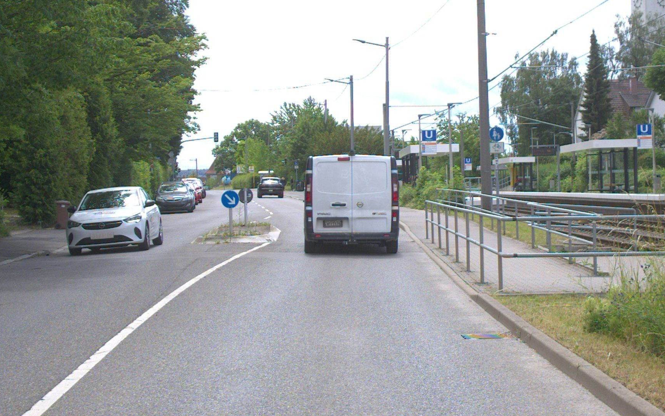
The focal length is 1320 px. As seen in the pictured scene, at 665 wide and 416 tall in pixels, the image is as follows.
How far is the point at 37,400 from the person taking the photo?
895cm

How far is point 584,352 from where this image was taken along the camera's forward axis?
10594 mm

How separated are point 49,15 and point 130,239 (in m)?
5.53

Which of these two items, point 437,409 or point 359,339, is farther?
point 359,339

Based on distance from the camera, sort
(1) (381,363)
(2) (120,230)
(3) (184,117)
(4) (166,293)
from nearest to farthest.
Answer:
(1) (381,363) → (4) (166,293) → (2) (120,230) → (3) (184,117)

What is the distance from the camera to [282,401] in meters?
8.80

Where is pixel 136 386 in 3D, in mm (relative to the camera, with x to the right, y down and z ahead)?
(-1439, 1297, 9698)

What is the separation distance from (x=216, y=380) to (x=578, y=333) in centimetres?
362

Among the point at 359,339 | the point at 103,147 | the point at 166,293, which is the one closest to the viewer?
the point at 359,339

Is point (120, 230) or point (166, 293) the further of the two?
point (120, 230)

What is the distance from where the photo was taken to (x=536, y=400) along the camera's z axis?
357 inches

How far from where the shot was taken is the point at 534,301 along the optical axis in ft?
50.1

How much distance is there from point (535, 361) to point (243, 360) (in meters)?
2.42

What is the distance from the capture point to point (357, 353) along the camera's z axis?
11453 millimetres

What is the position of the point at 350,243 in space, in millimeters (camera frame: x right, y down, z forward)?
(333, 665, 24687)

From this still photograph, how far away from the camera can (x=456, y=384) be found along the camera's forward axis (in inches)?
384

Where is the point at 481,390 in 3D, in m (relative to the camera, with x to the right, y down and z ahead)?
(1.08, 1.31, 9.58)

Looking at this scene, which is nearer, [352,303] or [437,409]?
[437,409]

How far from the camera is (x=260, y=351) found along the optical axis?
11.6 metres

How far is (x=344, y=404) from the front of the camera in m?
8.89

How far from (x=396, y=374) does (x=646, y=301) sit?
199cm

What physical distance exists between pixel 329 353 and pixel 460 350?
1.16m

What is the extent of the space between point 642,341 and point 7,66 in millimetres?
21486
